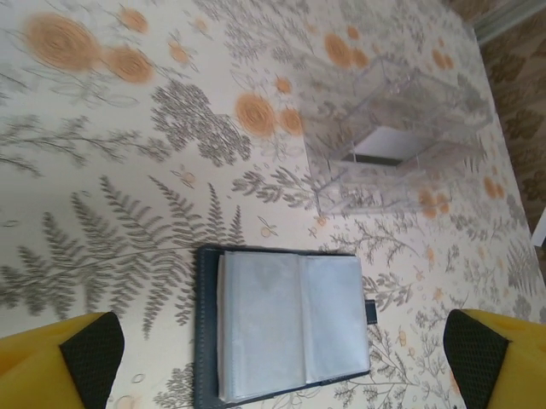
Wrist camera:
camera to pixel <197, 360> distance pls
A: 10 cm B: 21 cm
B
Range to pixel <195, 303>?
A: 22 cm B: 11 cm
A
Distance of pixel <29, 95> from the lens?
A: 19 cm B: 42 cm C: 92 cm
A
